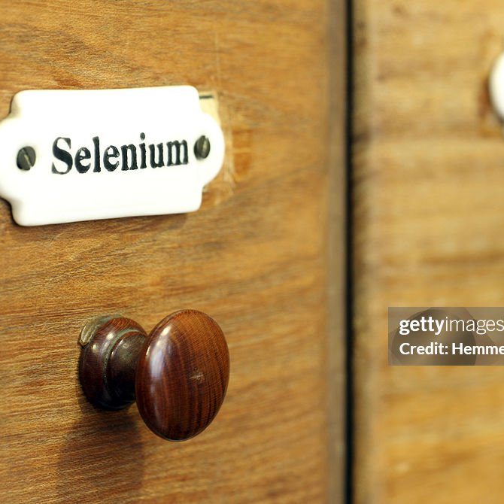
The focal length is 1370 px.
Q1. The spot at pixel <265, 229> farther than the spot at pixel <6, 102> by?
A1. Depth difference is 0.052 m.

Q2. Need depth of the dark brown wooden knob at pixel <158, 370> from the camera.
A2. The dark brown wooden knob at pixel <158, 370> sits about 0.280 m away.

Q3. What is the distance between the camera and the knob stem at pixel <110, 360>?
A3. Its depth is about 0.294 m.

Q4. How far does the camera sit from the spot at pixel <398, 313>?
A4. It's about 0.359 m away.

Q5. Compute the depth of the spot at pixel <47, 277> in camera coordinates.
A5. Somewhere near 0.289 m.

